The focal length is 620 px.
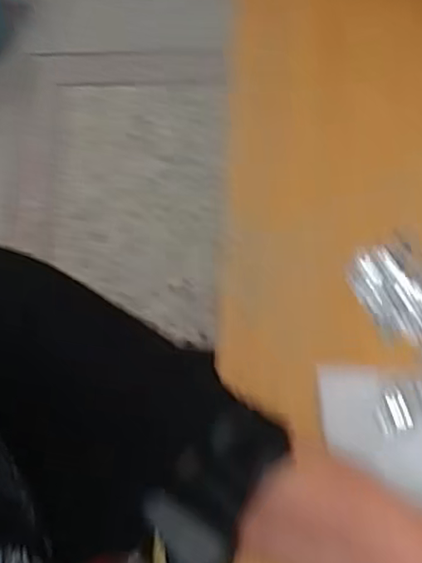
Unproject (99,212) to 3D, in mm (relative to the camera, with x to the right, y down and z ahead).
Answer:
(-240, -146, 1331)

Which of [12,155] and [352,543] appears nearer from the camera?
[352,543]

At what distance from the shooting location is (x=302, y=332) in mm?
1211

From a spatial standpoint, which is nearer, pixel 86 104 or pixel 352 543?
pixel 352 543

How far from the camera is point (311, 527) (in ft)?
0.955

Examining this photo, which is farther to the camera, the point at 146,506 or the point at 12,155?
the point at 12,155

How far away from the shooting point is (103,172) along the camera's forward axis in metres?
1.332

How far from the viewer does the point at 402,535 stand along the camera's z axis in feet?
0.938

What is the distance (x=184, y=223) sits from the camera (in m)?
1.293

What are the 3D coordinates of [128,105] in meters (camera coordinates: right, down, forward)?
(-0.195, -0.410, 1.467)

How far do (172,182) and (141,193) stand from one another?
7.3 cm

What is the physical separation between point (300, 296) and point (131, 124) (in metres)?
0.574

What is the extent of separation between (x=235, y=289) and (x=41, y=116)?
2.068 ft

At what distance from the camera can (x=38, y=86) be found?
151.0 cm

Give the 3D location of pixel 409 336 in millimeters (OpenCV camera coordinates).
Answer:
(132, 37, 419)

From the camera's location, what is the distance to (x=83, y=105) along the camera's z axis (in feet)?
4.910

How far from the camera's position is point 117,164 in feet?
4.401

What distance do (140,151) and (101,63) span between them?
334 millimetres

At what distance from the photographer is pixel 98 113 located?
4.797ft

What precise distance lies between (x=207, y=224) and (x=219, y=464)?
3.301ft

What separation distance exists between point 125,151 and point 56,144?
0.158 metres
